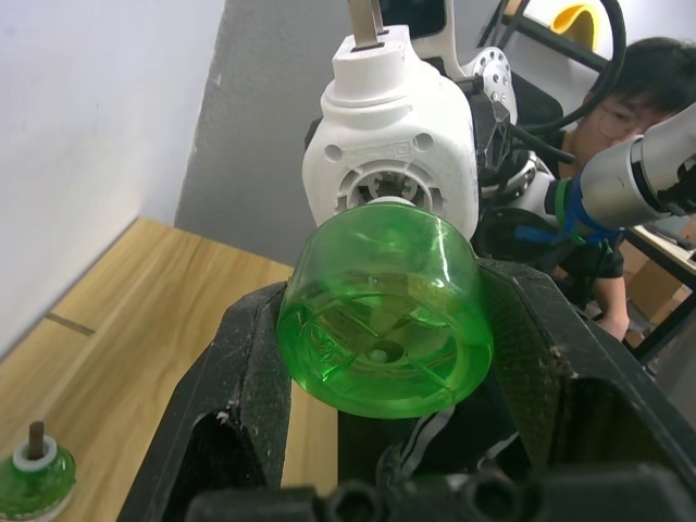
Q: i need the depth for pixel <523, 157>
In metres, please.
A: 0.335 m
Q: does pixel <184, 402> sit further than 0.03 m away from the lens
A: yes
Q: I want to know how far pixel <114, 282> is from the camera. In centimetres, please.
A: 43.3 cm
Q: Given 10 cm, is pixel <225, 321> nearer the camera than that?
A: yes
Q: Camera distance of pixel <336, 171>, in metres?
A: 0.131 m
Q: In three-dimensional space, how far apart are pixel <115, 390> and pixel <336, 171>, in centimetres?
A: 30.5 cm
